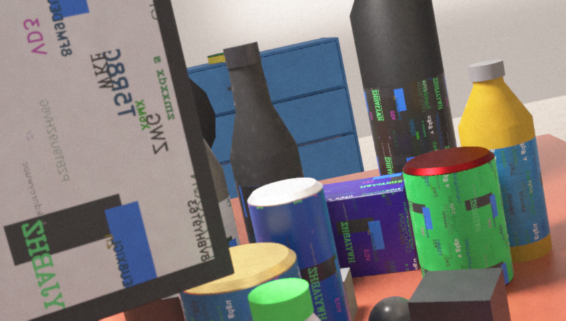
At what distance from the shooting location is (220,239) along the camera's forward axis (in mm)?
385

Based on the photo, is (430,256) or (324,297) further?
(430,256)

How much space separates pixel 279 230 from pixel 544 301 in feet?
0.720

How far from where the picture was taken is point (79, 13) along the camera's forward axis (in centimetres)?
34.7

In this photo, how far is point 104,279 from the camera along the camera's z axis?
0.363 meters

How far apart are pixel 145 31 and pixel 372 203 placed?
0.362 m

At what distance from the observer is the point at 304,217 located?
493 millimetres

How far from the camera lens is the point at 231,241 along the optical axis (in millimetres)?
606

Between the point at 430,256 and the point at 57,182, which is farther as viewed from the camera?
the point at 430,256

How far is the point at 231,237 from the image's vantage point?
607mm

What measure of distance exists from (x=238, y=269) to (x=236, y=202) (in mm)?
658

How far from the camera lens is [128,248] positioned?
0.366 metres

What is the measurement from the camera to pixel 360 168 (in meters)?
2.557

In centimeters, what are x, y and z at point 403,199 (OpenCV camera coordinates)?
(10.8, 3.5, 66.8)

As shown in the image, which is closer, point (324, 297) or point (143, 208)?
point (143, 208)

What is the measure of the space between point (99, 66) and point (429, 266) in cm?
34.9

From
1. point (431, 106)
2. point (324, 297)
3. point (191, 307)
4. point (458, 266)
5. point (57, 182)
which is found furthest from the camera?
point (431, 106)

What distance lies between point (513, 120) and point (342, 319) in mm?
237

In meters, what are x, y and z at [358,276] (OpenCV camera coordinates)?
(0.070, 0.107, 0.695)

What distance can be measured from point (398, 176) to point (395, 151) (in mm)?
73

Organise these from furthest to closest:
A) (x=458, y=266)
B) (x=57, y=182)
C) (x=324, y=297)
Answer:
(x=458, y=266) → (x=324, y=297) → (x=57, y=182)

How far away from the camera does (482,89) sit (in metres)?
0.641

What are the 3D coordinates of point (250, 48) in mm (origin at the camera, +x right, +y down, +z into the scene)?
(-27, -93, 623)
